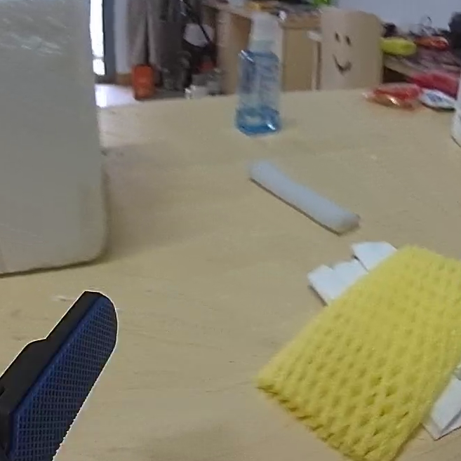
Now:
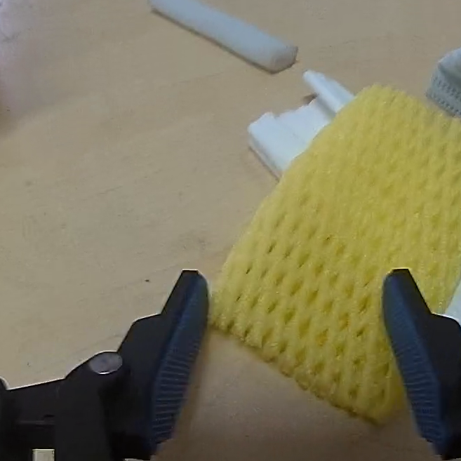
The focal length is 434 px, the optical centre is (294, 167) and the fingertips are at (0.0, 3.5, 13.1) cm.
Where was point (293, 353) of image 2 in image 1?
[326, 418]
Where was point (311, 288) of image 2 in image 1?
[338, 372]
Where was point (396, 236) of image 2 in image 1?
[405, 342]
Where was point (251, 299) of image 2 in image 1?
[298, 376]
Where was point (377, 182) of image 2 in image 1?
[397, 307]
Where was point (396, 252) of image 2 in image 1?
[403, 352]
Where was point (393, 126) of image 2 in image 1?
[412, 272]
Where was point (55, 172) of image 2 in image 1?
[170, 286]
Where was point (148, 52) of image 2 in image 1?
[245, 211]
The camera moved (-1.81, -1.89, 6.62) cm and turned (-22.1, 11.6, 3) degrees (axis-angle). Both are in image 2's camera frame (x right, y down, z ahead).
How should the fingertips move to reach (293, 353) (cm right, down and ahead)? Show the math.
Same point in image 1: (326, 418)
Lens distortion: too large to triangulate
Estimated depth ≈ 11.5 cm
Right of the camera ≈ 0.0 cm
Down from the camera ≈ 5.3 cm
From the fingertips = (right, down, depth) − fingertips = (0.0, 5.3, 11.5) − (0.0, 3.5, 13.1) = (0.0, 1.8, -1.6) cm
Between the fingers? maybe
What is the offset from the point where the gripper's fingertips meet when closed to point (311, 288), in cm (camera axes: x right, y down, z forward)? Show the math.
Same point in image 1: (338, 372)
Lens distortion: too large to triangulate
Estimated depth ≈ 12.4 cm
Right of the camera = (x − centre x) × depth ÷ focal length = (311 − 294) × 12.4 ÷ 434 = 0.5 cm
Down from the camera = (y − centre y) × depth ÷ focal length = (288 − 167) × 12.4 ÷ 434 = 3.5 cm
From the fingertips = (right, down, depth) − fingertips = (0.5, 3.5, 12.4) − (0.0, 3.5, 13.1) = (0.5, 0.0, -0.7) cm
Between the fingers? yes
